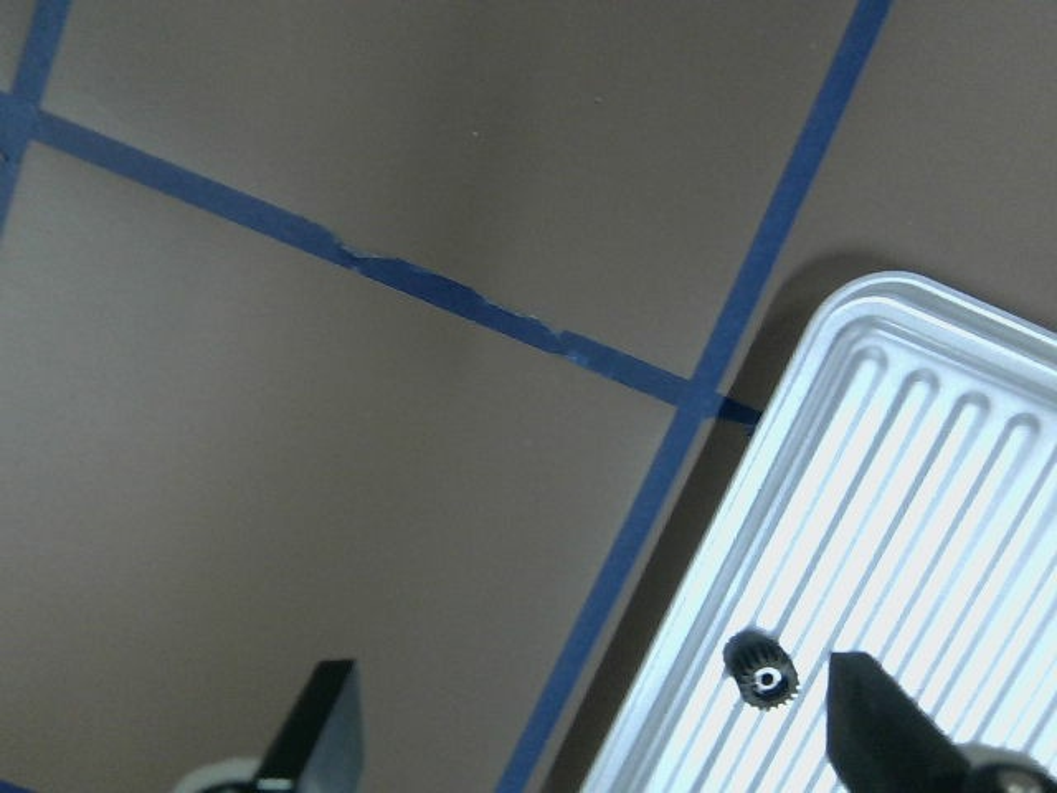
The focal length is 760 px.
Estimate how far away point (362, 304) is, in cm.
25.3
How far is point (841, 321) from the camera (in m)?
0.25
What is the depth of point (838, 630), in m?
0.27
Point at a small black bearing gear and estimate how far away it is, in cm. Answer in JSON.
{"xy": [757, 661], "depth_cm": 26.5}
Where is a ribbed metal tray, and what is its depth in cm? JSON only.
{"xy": [882, 527], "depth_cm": 26.6}
